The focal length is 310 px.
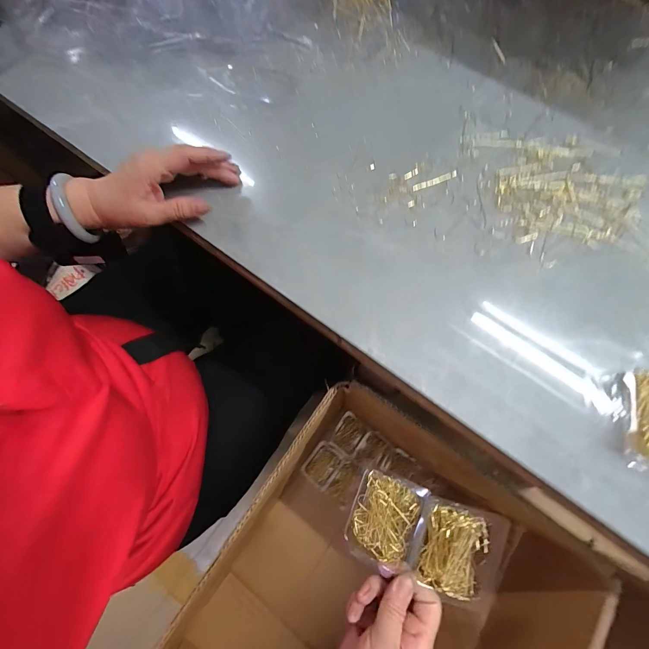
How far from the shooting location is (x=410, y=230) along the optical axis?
0.323m

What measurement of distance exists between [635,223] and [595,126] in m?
0.126

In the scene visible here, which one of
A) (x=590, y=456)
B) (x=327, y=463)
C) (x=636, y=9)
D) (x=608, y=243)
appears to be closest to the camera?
(x=590, y=456)

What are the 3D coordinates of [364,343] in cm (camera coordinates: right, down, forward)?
(3.7, 1.8, 28.9)

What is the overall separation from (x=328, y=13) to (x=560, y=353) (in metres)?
0.493

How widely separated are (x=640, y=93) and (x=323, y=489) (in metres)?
0.839

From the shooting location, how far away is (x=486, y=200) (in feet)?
1.070

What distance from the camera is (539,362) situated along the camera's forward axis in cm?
28.5

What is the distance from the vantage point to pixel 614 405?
264mm

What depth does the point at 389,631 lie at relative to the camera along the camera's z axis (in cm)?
25.1

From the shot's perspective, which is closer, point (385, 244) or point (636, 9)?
point (385, 244)

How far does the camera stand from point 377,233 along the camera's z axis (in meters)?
0.327

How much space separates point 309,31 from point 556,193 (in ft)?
1.249

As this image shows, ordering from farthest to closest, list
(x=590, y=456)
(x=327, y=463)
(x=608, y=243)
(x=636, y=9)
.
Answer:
(x=327, y=463)
(x=636, y=9)
(x=608, y=243)
(x=590, y=456)

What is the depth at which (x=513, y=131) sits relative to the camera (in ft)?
1.152

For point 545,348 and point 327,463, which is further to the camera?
point 327,463

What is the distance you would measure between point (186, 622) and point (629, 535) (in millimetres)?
847

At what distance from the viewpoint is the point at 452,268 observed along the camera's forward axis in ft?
1.022

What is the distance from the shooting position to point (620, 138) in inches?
13.47

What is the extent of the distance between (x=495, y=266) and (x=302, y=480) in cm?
65.3

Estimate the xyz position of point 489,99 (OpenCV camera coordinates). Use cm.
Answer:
(19.4, -26.5, 36.4)

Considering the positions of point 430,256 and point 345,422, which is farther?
point 345,422

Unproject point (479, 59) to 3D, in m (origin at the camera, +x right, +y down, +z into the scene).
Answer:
(0.195, -0.333, 0.388)
